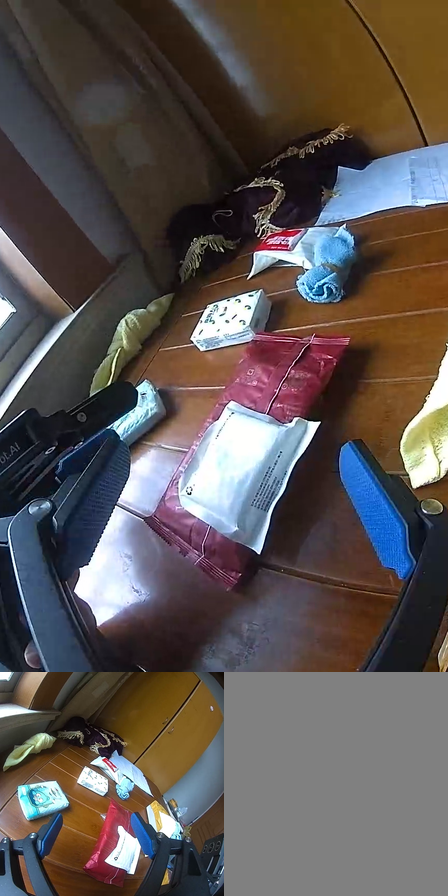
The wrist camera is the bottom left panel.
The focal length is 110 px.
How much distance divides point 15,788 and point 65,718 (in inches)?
12.82

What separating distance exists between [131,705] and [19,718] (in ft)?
2.070

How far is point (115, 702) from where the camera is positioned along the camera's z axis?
520 millimetres

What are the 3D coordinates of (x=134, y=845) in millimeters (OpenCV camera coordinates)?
(44, 111, 170)

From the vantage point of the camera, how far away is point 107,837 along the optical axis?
15.8 cm

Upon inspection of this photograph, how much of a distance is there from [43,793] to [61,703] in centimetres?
31.4

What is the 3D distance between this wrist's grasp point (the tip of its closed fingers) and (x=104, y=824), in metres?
0.067

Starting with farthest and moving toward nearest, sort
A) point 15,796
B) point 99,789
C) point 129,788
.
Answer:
point 129,788
point 99,789
point 15,796

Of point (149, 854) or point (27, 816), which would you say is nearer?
point (149, 854)

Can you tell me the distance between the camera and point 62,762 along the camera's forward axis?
250 millimetres

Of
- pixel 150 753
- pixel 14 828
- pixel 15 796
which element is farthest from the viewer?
pixel 150 753

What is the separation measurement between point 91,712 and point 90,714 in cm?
1.9

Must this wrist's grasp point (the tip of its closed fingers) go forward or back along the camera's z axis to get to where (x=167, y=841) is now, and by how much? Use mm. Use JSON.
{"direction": "back", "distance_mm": 61}

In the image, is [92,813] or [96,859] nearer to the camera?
[96,859]

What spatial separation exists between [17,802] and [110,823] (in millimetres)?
163

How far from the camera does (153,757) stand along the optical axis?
0.713 m

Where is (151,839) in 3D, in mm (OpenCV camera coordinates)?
(33, 43, 73)

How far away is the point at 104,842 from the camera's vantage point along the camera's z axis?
148 mm

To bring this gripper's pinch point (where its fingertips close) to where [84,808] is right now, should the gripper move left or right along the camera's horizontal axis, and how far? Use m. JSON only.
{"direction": "left", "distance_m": 0.034}

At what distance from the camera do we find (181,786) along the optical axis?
1.527m

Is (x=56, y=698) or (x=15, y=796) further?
(x=56, y=698)

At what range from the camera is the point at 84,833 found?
162mm

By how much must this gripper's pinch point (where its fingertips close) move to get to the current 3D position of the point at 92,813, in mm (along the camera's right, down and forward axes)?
(-19, 24, 78)

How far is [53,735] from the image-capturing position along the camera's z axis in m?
0.317

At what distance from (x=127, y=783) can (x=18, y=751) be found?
0.995 ft

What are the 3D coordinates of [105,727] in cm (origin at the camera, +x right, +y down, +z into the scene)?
(-3.3, -36.0, 61.6)

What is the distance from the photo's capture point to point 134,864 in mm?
152
